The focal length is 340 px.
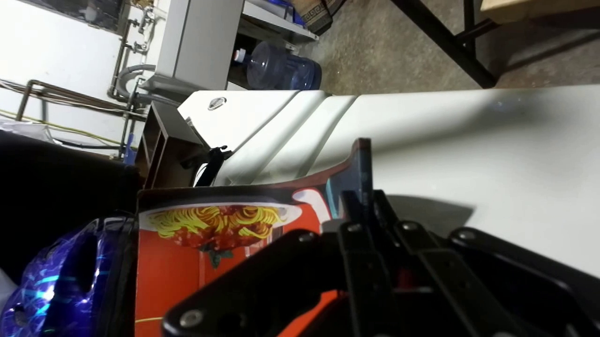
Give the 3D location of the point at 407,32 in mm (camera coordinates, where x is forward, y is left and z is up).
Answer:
(1528, -465, 620)

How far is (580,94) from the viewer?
0.182 meters

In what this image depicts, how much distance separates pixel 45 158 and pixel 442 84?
125.9 cm

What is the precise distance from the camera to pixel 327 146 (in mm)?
332

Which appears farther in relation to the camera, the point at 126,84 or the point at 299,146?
the point at 126,84

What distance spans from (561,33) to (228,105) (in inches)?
38.99

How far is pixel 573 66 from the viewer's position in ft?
3.111

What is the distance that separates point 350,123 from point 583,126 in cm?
18.4

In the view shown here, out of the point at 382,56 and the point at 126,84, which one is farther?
the point at 126,84

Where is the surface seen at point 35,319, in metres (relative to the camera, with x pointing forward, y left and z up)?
(0.291, 0.226, -0.126)

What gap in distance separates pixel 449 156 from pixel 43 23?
2.247 m

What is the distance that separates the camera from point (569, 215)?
0.505ft

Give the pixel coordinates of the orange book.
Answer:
(183, 267)

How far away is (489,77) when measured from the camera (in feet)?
3.668

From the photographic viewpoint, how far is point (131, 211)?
23.10 inches

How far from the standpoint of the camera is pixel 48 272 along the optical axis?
0.316 m

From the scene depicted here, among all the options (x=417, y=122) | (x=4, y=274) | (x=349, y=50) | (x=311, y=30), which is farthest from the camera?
(x=311, y=30)

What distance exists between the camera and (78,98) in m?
1.881
